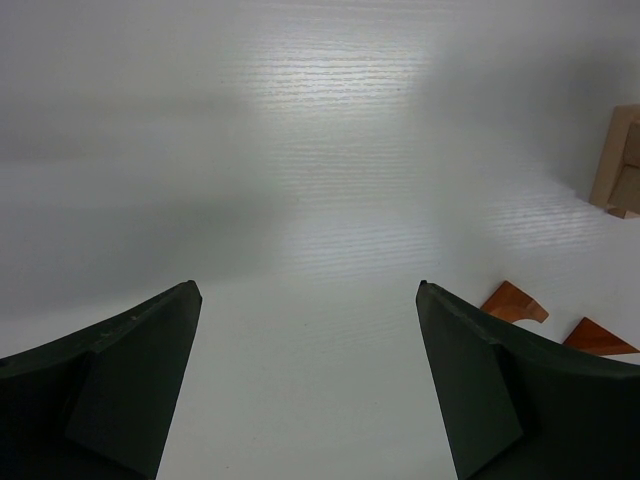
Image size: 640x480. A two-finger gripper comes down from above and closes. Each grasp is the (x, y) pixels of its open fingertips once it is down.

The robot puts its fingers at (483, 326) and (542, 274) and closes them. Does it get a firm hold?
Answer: Yes

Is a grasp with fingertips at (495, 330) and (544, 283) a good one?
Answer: Yes

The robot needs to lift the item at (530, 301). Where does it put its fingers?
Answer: [[495, 320], [530, 279]]

